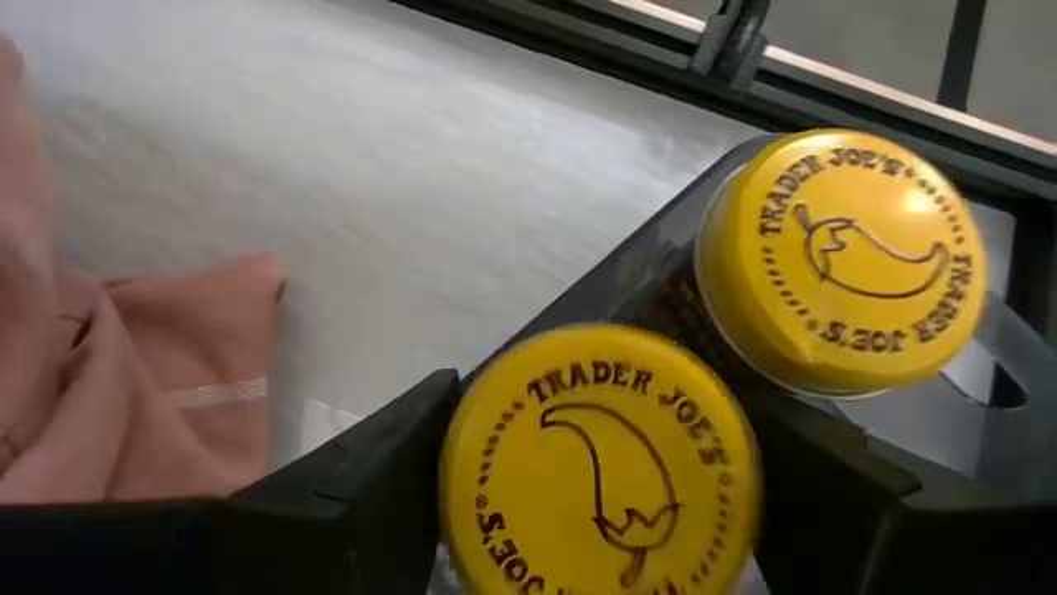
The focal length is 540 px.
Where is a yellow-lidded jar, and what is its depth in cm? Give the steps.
Position in the image: (598, 466)
Endpoints: (440, 459), (758, 459)
Size in pixels = 758 - 440 = 318 px
True size ≈ 4.5 cm
Depth = focal length · true size / size in pixels = 540 · 4.5 / 318 = 7.6 cm
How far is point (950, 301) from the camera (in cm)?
9.0
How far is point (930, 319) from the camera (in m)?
0.089
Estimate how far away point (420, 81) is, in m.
0.221
